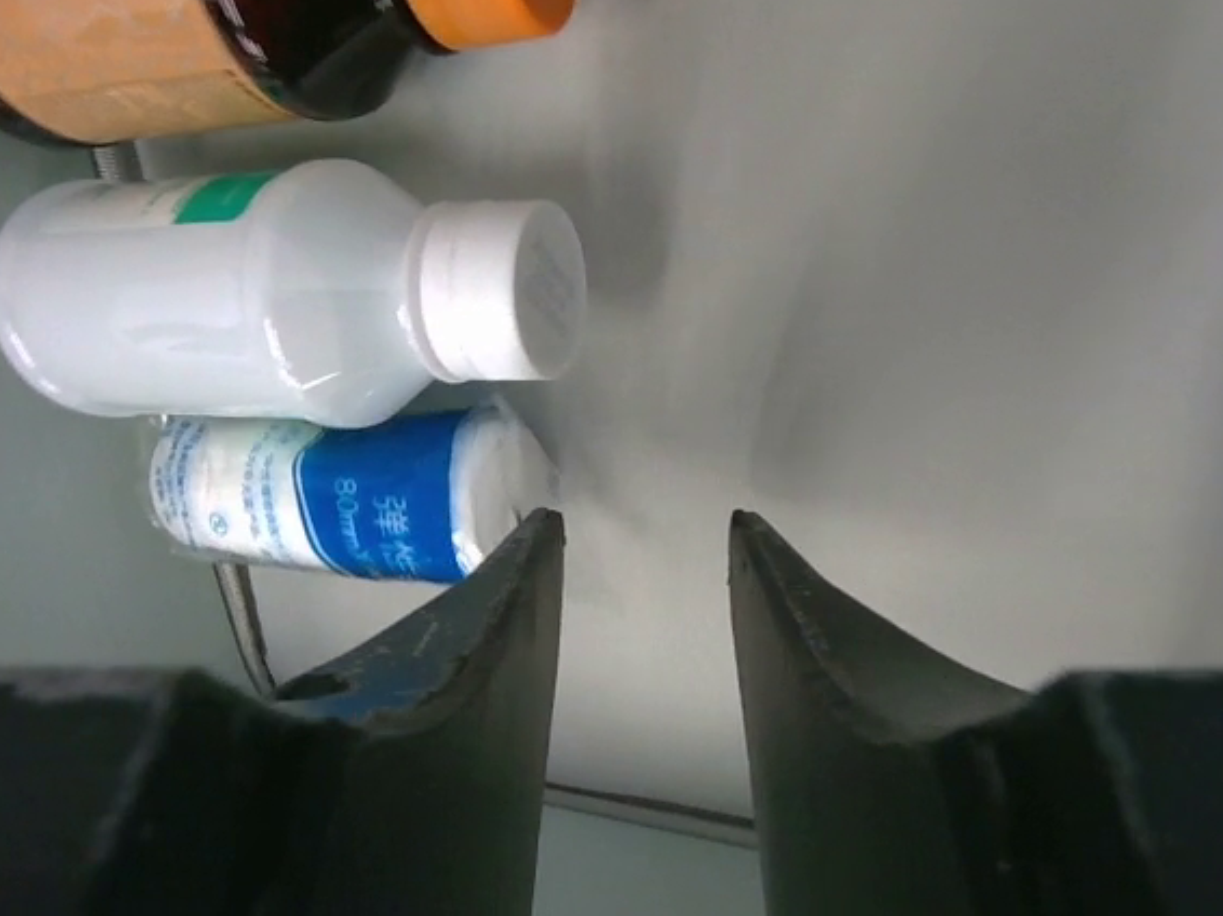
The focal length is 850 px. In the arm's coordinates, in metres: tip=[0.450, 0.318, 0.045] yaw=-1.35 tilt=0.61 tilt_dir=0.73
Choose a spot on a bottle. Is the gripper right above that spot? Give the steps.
Bottle: at (307, 294)
Spot straight below the gripper: (681, 491)
Error right in the picture: about -0.046 m
Error up in the picture: about 0.044 m
Picture right, in the arm's axes = (cos(yaw), sin(yaw)) = (cos(-1.35), sin(-1.35)) = (0.219, -0.976)
Picture up, in the arm's axes = (-sin(yaw), cos(yaw)) = (0.976, 0.219)
Move = error right * picture right + error up * picture up = -0.046 * (0.219, -0.976) + 0.044 * (0.976, 0.219) = (0.033, 0.055) m
Target = tip + move = (0.450, 0.318) + (0.033, 0.055) = (0.483, 0.373) m
Distance to move = sqrt(0.033^2 + 0.055^2) = 0.064 m
Lined up (within 0.02 m)? 0.064 >= 0.02, so no
